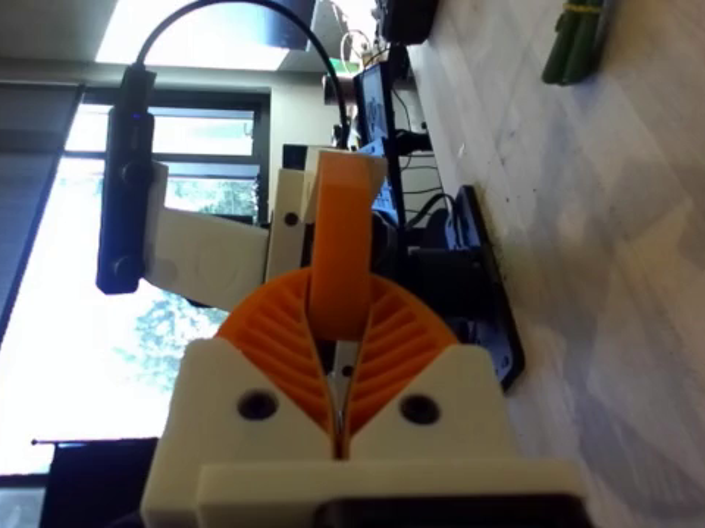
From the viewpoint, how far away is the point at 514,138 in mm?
447

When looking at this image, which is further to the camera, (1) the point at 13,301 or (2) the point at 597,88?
(1) the point at 13,301

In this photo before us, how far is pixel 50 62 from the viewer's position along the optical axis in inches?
118.28

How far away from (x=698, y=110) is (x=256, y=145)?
114.76 inches

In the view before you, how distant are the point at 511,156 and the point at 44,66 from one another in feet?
10.95

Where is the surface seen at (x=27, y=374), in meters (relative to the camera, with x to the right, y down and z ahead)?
(-1.348, 0.460, 2.155)

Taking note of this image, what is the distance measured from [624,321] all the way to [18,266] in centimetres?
263.5

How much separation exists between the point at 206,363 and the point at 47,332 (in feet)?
8.24

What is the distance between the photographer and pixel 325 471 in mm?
89

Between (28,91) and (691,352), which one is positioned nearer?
(691,352)

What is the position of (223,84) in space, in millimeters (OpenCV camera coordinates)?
(-760, -1062, 3113)

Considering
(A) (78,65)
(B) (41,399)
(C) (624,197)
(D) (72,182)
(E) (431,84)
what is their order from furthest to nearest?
1. (A) (78,65)
2. (D) (72,182)
3. (B) (41,399)
4. (E) (431,84)
5. (C) (624,197)

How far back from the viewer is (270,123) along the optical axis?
304.8cm

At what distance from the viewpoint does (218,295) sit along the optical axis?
36.5 centimetres

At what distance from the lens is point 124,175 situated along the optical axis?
0.36 meters

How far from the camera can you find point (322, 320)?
0.499ft

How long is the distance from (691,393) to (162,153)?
3055mm

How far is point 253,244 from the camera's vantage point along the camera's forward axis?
14.34 inches

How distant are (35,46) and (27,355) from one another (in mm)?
1795

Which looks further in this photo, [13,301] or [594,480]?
[13,301]

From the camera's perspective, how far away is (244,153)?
305.8cm

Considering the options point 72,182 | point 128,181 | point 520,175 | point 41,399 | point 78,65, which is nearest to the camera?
point 128,181

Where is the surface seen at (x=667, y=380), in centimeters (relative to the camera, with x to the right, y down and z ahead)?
(15.6, 5.8, 27.7)
